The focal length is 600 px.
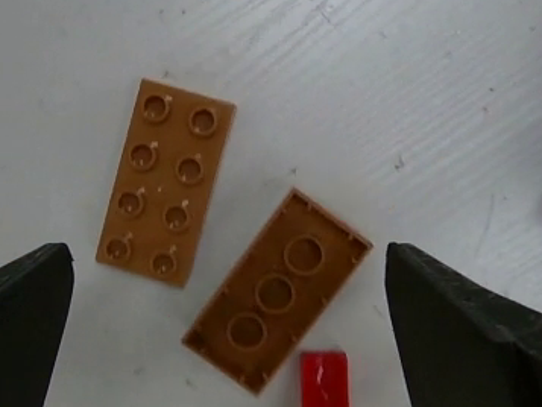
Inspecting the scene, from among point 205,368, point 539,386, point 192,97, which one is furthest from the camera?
point 205,368

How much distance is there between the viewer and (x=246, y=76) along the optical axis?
0.196m

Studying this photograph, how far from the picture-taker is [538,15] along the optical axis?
190mm

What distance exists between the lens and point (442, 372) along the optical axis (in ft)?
0.360

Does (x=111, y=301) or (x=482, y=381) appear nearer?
(x=482, y=381)

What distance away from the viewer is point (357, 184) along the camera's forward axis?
0.654 ft

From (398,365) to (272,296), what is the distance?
5.1 centimetres

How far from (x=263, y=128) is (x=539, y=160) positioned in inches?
3.57

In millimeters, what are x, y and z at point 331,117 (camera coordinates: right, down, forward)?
(20, -28, 197)

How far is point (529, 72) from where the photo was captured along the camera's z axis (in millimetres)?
192

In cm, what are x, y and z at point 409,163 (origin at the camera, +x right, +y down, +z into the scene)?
(4.5, -1.3, 19.8)

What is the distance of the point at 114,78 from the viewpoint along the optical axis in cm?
19.8

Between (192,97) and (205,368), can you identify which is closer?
(192,97)

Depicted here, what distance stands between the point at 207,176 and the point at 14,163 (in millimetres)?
70

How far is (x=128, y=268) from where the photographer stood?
197 mm

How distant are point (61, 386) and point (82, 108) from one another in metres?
0.100

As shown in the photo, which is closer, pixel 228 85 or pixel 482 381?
pixel 482 381

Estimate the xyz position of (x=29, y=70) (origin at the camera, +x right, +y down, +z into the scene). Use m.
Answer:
(-0.083, -0.046, 0.199)

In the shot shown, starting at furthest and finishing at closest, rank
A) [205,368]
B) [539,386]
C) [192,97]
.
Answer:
[205,368]
[192,97]
[539,386]

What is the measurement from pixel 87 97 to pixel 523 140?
0.145m

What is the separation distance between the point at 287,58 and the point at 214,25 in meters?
0.027

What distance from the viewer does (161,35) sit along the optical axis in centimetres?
19.6

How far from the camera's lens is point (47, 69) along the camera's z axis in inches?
7.83
